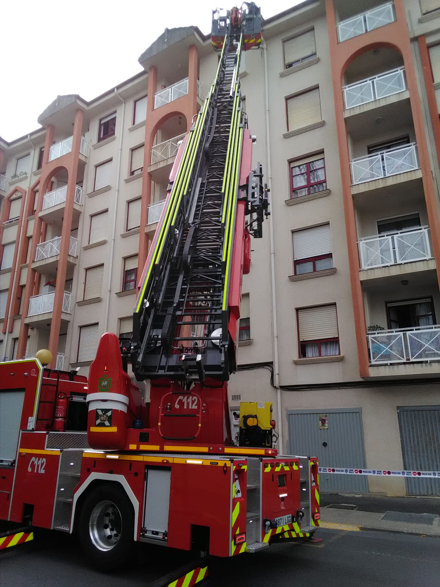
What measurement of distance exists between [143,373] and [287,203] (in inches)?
454

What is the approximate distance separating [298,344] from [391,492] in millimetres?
4969

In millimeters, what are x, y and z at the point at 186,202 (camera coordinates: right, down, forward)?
(-621, -1678, 7996)

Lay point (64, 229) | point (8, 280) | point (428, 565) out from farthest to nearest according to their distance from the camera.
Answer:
point (8, 280)
point (64, 229)
point (428, 565)

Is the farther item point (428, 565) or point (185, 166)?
point (185, 166)

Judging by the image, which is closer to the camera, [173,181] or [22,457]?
[22,457]

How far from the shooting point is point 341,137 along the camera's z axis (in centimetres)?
1452

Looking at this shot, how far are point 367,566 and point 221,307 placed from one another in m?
3.99

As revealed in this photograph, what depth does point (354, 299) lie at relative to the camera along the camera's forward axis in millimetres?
12969

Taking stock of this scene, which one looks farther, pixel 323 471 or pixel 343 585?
pixel 323 471

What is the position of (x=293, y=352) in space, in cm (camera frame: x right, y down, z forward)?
(243, 197, 1433)

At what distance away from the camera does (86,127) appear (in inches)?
969

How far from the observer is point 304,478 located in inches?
249

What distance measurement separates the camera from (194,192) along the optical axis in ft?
27.3

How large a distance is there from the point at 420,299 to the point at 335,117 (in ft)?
23.2

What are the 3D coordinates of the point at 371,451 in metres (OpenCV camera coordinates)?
(4.35, 4.53, 12.44)

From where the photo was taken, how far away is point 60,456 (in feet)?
21.9

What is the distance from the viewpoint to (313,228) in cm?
1539

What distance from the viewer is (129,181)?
2098cm

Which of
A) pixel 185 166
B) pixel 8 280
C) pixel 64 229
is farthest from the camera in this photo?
pixel 8 280

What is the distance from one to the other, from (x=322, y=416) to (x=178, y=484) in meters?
9.19

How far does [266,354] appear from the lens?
14711mm

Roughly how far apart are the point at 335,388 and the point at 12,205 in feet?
76.3
